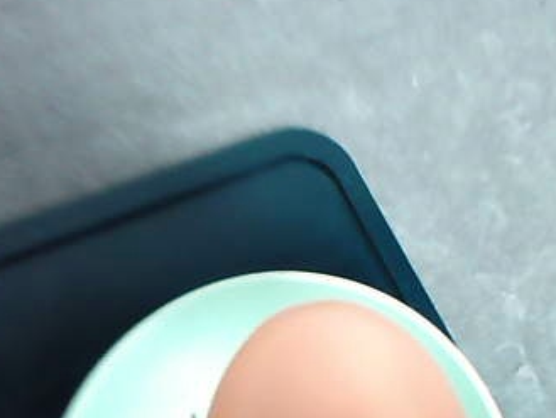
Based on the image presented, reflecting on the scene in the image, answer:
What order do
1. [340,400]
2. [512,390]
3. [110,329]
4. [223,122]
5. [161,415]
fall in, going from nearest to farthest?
1. [340,400]
2. [161,415]
3. [110,329]
4. [512,390]
5. [223,122]

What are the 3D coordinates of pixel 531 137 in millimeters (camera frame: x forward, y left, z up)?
(357, -120, 34)

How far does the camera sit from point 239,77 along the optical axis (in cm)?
34.0

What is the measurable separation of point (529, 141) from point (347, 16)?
10.4 centimetres

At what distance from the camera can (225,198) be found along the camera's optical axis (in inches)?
12.28

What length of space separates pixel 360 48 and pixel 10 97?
15.1cm

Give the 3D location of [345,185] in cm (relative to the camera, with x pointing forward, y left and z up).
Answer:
(32.0, -2.8, 1.0)

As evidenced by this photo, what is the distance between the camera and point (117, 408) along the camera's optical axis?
22.7 centimetres

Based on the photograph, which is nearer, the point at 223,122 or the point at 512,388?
the point at 512,388

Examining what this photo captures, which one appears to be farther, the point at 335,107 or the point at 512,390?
the point at 335,107

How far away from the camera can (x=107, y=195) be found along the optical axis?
11.82 inches

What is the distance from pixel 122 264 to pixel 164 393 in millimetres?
65

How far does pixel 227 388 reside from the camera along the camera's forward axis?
113 mm

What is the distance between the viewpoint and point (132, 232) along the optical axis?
0.980 ft

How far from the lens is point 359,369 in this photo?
0.107m

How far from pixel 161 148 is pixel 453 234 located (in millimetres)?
128

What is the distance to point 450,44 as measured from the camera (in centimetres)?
37.0

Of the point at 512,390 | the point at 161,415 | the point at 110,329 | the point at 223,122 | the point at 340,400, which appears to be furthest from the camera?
the point at 223,122

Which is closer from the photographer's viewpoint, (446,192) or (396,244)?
(396,244)

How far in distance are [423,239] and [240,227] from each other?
7.9cm

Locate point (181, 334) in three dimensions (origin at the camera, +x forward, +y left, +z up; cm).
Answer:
(23.6, 2.9, -3.8)

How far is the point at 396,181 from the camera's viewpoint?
334 millimetres

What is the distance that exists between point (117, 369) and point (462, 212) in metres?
0.175
